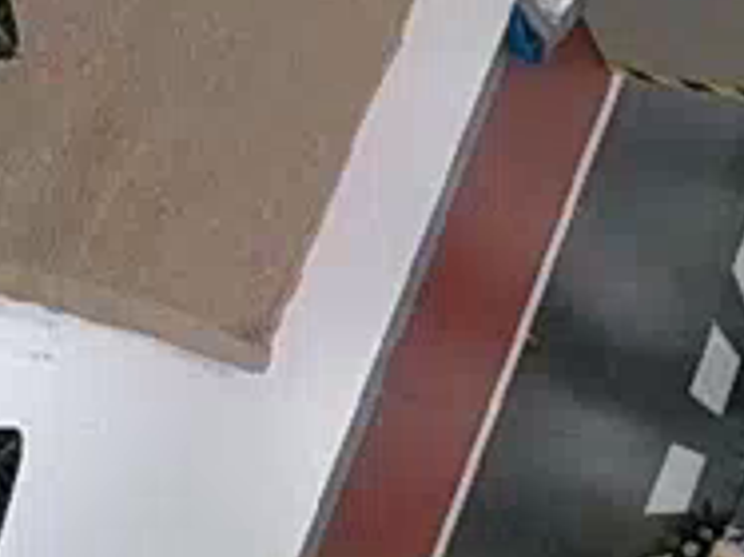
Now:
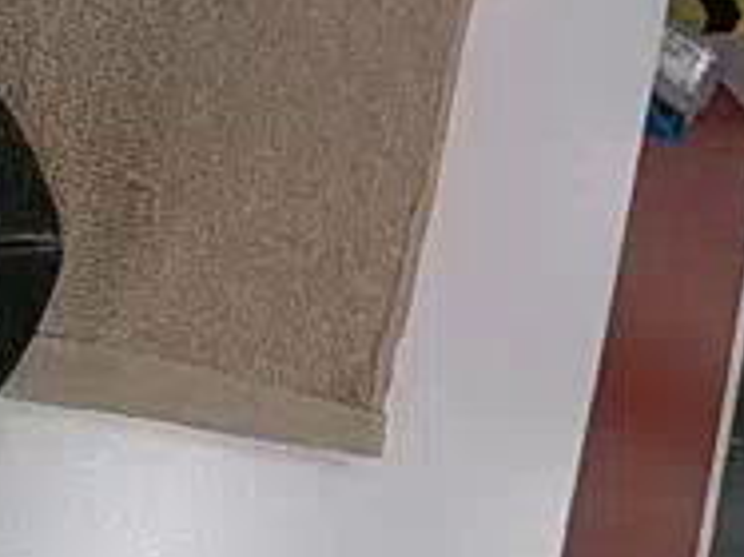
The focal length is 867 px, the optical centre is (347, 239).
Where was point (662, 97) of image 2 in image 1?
[529, 21]
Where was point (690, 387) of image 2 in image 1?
[502, 285]
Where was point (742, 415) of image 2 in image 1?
[540, 318]
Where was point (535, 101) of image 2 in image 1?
out of view
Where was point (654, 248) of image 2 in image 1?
[496, 156]
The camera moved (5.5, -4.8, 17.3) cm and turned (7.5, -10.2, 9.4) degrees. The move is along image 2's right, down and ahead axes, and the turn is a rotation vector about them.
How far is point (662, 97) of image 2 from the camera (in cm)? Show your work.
In image 1: (529, 21)
Lens distortion: small
Without the rotation = (529, 21) rotated by (-7.5, 10.2, -9.4) degrees = (660, 90)
Disparity in y = 90 − 97 = -7 px, too small to triangulate
Depth ≈ 203.8 cm
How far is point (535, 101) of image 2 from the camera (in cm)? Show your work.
In image 1: out of view, so can't triangulate
Depth ≈ 36.2 cm
